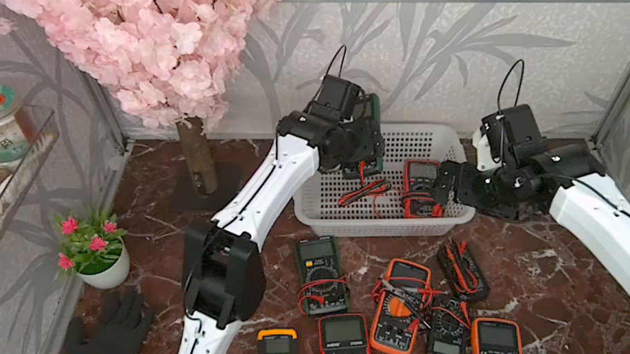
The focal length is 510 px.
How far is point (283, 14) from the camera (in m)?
1.02
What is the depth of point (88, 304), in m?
0.96
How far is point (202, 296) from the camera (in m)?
0.64
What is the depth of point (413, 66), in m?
1.12
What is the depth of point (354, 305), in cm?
95.2
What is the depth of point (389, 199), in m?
1.11
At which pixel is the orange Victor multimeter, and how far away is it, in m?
(405, 287), 0.916 m
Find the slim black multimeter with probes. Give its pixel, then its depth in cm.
(464, 274), 95.0 cm
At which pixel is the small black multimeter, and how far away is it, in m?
(449, 318), 0.888 m
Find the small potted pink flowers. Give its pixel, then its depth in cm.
(95, 250), 87.7 cm
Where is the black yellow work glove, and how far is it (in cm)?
(101, 349), 89.0 cm
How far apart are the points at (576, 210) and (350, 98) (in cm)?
38.6
